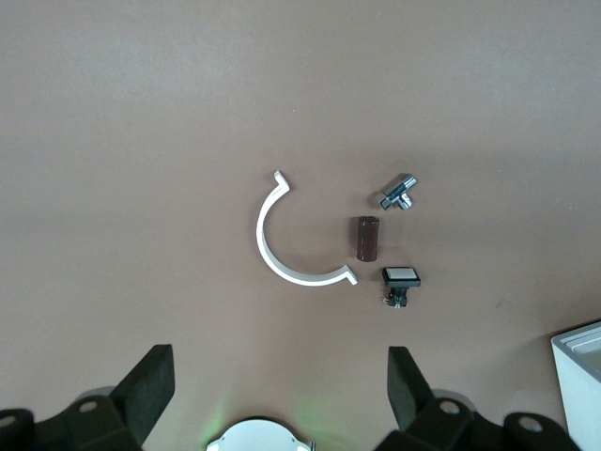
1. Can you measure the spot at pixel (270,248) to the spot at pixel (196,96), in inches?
9.1 inches
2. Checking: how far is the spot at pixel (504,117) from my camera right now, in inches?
19.1 inches
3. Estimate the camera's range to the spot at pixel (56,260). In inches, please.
21.3 inches
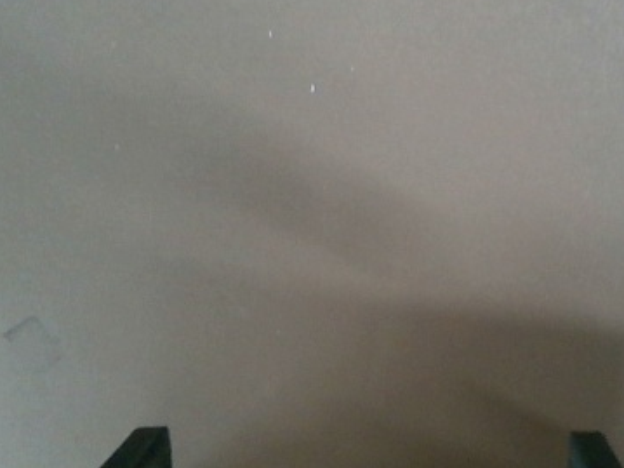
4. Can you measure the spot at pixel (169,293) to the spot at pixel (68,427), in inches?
3.5 inches
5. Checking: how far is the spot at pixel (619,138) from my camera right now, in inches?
9.5 inches
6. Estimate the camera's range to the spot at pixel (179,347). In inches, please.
12.2 inches
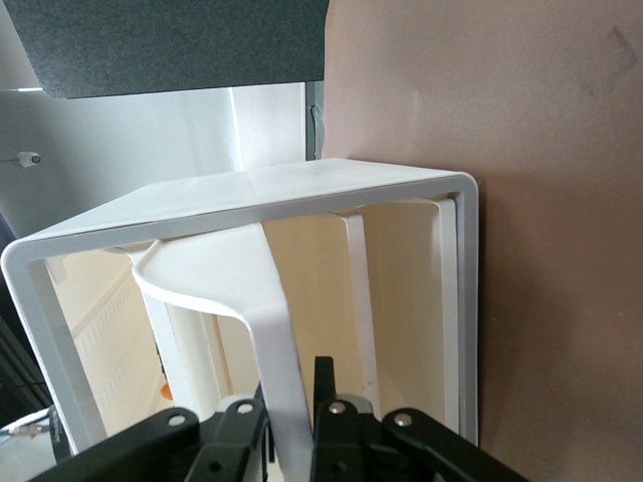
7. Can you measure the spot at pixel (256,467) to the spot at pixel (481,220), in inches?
9.0 inches
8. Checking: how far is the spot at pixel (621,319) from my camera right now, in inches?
7.1 inches
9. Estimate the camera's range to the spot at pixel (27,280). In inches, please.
8.7 inches
